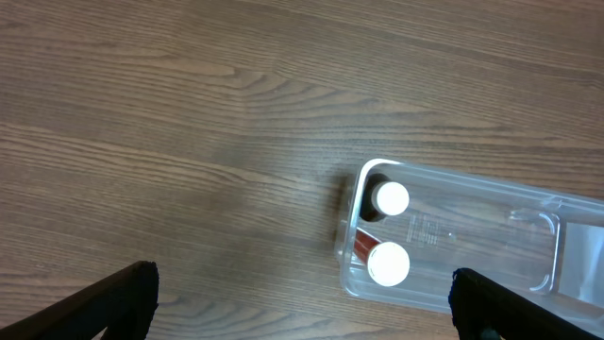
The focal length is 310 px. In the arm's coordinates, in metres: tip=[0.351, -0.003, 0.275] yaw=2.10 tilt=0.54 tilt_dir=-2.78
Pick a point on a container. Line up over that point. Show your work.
Container: pixel (512, 230)
Spot straight below the gripper: (278, 215)
Error right in the image ≈ 0.309 m
Error up in the image ≈ -0.018 m
Image right, in the arm's axes = (cos(yaw), sin(yaw)) = (cos(2.10), sin(2.10)) = (-0.505, 0.863)
Image up, in the arm's axes = (-sin(yaw), cos(yaw)) = (-0.863, -0.505)
Move = error right × image right + error up × image up = 0.309 × (-0.505, 0.863) + (-0.018) × (-0.863, -0.505) = (-0.141, 0.276) m
New position = tip + move = (0.351, -0.003) + (-0.141, 0.276) = (0.210, 0.273) m
Distance to move = √((-0.141)² + 0.276²) = 0.310 m
Lined up already (within 0.02 m)? 0.310 ≥ 0.02, so no
